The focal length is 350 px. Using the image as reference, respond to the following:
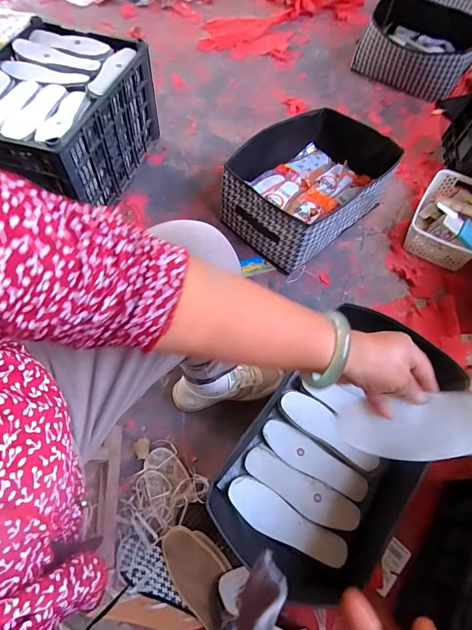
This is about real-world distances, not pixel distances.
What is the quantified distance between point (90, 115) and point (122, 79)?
6.58 inches

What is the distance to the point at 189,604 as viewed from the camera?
59.8cm

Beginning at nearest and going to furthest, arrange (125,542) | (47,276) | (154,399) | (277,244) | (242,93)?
1. (47,276)
2. (125,542)
3. (154,399)
4. (277,244)
5. (242,93)

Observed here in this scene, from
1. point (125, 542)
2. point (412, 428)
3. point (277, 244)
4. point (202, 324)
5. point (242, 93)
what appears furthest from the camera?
point (242, 93)

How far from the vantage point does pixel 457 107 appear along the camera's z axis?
1.384 meters

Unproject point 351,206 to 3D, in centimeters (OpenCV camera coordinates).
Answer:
(28.8, -27.1, 87.3)

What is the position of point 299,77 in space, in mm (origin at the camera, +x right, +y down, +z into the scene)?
(246, -926, 1361)

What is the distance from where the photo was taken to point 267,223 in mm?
874

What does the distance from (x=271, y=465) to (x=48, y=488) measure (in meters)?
0.567

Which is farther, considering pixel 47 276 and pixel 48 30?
pixel 48 30

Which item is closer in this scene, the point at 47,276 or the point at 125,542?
the point at 47,276

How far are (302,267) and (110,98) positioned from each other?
65.6 centimetres

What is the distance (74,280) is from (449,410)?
35.8 cm

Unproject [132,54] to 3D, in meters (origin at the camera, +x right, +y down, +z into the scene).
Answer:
(-0.280, -0.706, 0.946)

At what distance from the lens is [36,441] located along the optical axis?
21.1 centimetres

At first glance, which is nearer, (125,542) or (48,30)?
(125,542)

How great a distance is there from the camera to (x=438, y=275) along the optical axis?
3.205ft

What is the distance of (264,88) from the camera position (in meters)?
1.351

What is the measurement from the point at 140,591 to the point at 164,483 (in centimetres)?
16.9

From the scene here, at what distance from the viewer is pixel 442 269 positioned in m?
0.991

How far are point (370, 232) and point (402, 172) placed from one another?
323 millimetres

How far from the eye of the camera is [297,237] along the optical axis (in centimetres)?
82.0

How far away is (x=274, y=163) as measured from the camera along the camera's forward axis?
3.443ft
